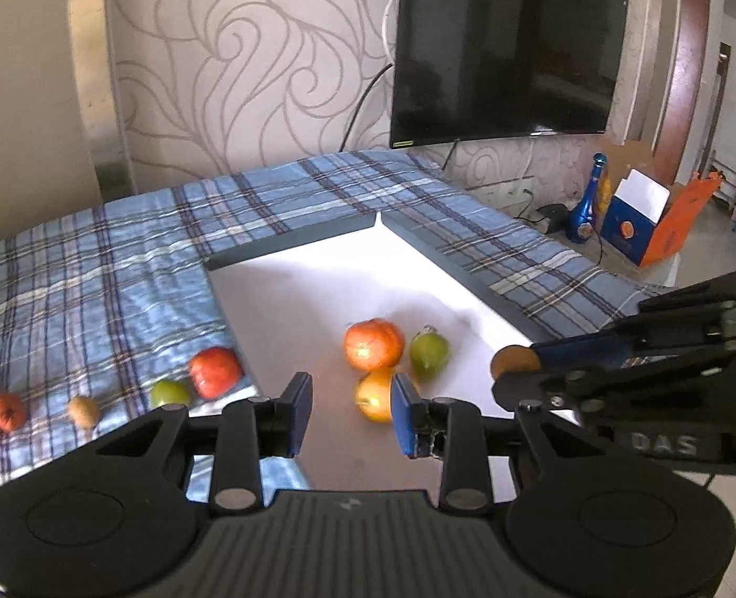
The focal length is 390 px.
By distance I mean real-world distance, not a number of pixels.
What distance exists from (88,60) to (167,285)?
0.349 meters

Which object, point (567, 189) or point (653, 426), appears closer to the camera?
point (653, 426)

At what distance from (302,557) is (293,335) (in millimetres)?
249

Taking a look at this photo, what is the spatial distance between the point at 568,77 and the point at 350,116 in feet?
2.126

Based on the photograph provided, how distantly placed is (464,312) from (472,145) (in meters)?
0.741

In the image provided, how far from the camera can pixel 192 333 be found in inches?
11.29

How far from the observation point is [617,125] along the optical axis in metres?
1.282

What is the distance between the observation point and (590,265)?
0.386m

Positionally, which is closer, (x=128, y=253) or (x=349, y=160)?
(x=128, y=253)

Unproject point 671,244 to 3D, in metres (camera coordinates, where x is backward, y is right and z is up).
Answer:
(-1.143, 1.147, 0.197)

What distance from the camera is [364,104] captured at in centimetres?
69.0

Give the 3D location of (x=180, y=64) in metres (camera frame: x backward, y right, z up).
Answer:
(-0.470, -0.281, 0.356)

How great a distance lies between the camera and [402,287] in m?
0.337

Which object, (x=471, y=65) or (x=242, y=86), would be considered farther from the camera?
(x=471, y=65)

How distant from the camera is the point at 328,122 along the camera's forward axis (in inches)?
26.49

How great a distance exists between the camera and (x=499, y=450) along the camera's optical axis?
0.304 ft

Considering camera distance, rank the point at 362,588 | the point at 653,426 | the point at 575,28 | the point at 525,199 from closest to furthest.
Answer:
the point at 362,588 → the point at 653,426 → the point at 575,28 → the point at 525,199

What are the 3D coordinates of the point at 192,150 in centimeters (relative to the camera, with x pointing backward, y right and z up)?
(-56.8, -28.6, 24.3)

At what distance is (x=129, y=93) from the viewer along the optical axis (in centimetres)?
44.9

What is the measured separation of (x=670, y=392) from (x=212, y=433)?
0.430 feet

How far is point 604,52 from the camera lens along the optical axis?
85.5cm

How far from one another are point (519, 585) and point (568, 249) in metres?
0.451

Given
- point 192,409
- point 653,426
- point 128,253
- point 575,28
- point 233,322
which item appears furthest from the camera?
point 575,28
